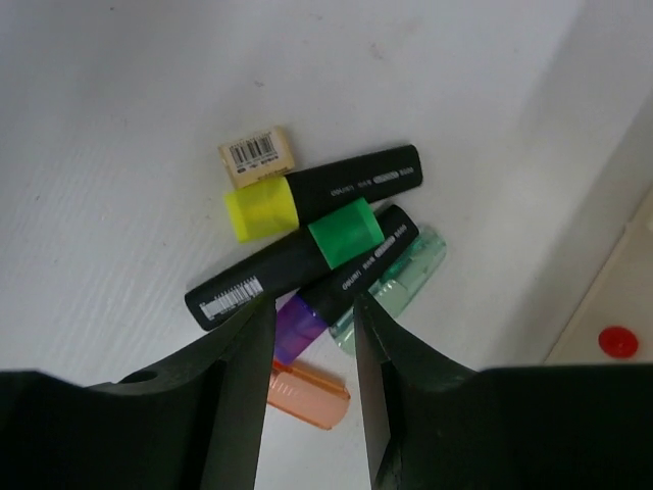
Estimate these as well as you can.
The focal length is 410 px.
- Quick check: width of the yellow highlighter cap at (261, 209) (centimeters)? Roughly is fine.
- The yellow highlighter cap at (261, 209): about 3 cm.
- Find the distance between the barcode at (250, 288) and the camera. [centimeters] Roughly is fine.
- I'd say 20 cm.
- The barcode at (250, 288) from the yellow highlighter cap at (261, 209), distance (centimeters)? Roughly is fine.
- Around 4 cm.
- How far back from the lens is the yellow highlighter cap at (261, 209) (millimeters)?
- About 196 mm.
